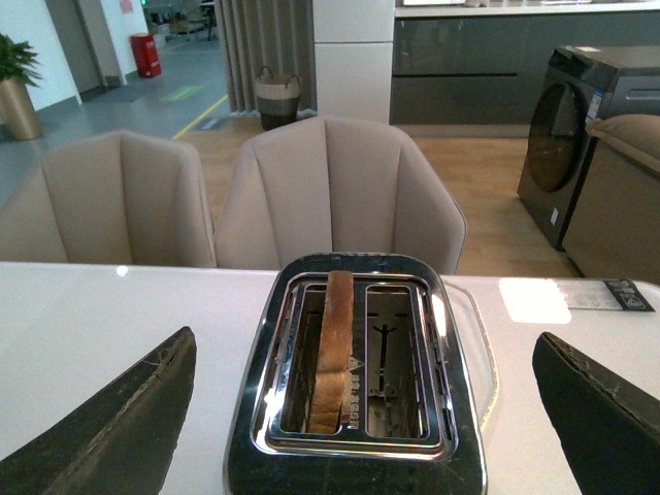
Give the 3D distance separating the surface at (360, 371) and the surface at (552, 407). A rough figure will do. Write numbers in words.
nineteen centimetres

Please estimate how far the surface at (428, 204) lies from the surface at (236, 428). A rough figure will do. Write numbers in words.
sixty-seven centimetres

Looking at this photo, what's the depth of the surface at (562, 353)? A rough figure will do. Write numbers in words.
nine centimetres

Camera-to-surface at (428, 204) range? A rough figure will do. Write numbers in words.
eighty-four centimetres

